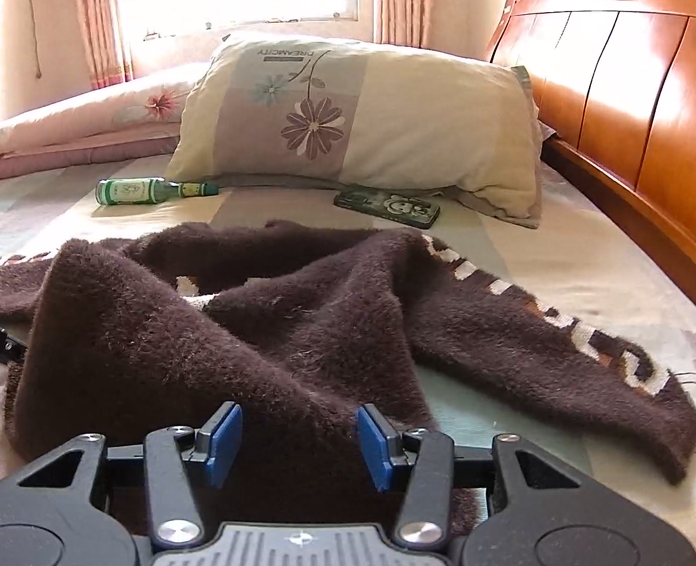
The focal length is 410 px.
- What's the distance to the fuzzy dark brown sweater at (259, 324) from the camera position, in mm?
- It's roughly 320 millimeters from the lens.
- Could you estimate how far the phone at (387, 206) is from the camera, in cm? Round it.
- 62 centimeters from the camera.
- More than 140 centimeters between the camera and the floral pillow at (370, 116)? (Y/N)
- N
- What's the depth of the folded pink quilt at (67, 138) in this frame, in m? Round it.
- Estimated at 0.88 meters.
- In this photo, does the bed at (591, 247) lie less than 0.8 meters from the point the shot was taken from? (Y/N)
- Y
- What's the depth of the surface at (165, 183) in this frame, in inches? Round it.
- Roughly 26 inches from the viewpoint.
